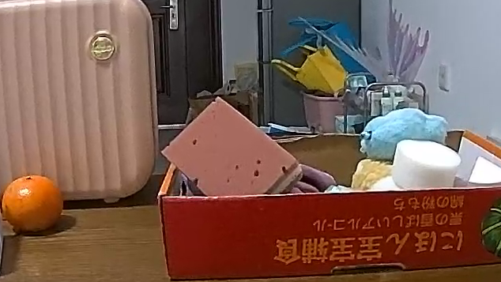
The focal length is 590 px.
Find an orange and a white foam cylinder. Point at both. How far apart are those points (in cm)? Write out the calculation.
Orange: pixel (32, 203), depth ≈ 55.5 cm
White foam cylinder: pixel (427, 163), depth ≈ 51.2 cm
Difference across the image ≈ 37.9 cm
Depth difference = 55.5 - 51.2 = 4.3 cm
Straight-line distance = sqrt(difference across the image^2 + depth difference^2) = sqrt(37.9^2 + 4.3^2) = 38.1 cm
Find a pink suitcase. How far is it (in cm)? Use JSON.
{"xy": [24, 104], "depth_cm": 60.2}
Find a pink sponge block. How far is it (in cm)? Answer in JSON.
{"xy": [230, 152], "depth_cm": 48.4}
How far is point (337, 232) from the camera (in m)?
0.460
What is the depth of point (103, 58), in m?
0.603
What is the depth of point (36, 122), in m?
0.609
